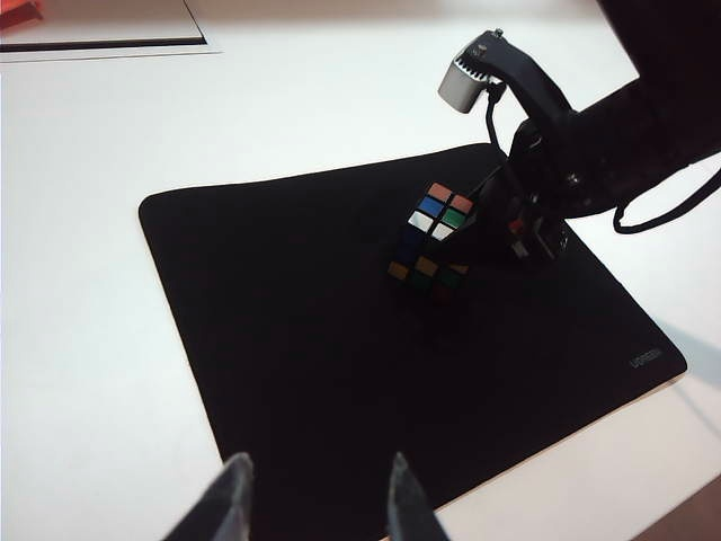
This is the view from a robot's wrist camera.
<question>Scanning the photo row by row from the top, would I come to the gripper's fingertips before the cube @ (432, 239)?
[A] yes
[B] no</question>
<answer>B</answer>
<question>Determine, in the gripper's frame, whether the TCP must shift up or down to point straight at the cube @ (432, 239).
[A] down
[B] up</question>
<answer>A</answer>
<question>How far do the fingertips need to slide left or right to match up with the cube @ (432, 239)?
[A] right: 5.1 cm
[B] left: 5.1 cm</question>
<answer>A</answer>
